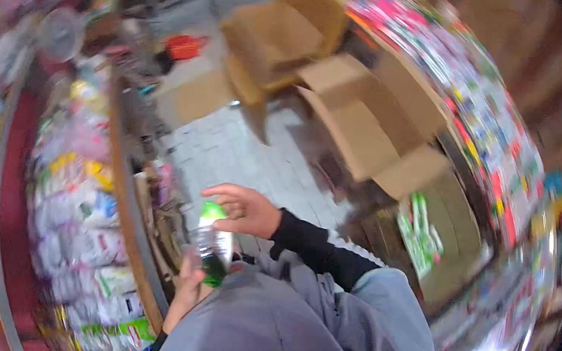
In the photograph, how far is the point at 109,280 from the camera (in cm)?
46.3

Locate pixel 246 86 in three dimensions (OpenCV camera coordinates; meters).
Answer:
(-0.167, -0.453, 1.114)

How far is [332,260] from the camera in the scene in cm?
34.9

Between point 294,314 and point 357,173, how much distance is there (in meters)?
0.51

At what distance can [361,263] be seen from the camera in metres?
0.35

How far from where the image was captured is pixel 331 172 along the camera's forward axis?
1326 mm

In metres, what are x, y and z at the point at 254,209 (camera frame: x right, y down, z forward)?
(-0.039, 0.051, 0.339)

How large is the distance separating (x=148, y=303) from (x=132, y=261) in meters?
0.14

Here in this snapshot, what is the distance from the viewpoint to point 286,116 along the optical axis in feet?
4.80

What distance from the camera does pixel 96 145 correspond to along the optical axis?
614 mm

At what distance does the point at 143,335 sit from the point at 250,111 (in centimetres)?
114.4

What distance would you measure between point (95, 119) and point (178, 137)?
0.91m

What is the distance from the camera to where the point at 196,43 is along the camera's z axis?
67.85 inches

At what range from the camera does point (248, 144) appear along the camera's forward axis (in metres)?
1.50

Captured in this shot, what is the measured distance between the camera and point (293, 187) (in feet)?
4.60

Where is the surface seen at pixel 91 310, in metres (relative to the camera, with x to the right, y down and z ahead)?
(-0.512, 0.404, 0.407)

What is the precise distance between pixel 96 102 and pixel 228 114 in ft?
3.22

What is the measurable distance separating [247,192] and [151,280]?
52.4 centimetres

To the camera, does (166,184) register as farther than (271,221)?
Yes
